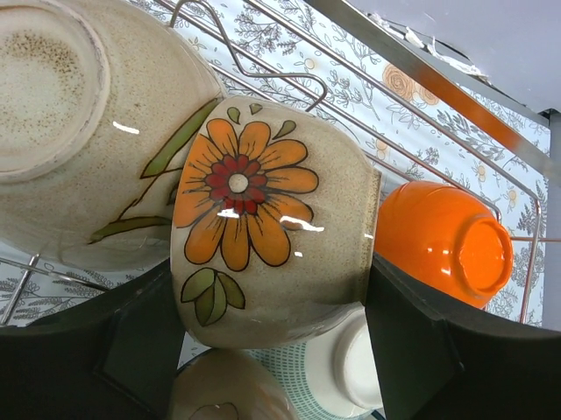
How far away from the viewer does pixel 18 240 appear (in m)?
0.119

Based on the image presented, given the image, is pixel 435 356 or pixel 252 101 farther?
pixel 252 101

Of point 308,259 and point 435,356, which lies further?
point 308,259

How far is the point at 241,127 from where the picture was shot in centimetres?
11.8

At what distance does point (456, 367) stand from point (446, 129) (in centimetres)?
32.9

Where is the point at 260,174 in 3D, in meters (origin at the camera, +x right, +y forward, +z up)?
(-0.007, 0.113, 0.013)

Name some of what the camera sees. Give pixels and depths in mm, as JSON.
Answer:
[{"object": "orange flower", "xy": [263, 219], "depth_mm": 111}, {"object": "orange bowl", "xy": [443, 241], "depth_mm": 228}]

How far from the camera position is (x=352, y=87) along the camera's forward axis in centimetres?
29.8

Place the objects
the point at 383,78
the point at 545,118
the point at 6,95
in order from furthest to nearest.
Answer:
the point at 545,118, the point at 383,78, the point at 6,95

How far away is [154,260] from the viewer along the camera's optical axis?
14.0cm

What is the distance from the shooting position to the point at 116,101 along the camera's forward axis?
0.342 feet

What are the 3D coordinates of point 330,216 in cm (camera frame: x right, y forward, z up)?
(1.6, 11.3, -0.1)

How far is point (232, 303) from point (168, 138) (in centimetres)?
5.8

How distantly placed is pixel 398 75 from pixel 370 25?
0.562ft

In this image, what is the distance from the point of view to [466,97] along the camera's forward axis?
7.59 inches

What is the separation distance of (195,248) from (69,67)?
67mm

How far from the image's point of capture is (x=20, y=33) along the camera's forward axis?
0.350 feet

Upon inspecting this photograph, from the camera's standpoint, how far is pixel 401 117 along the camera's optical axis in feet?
1.051
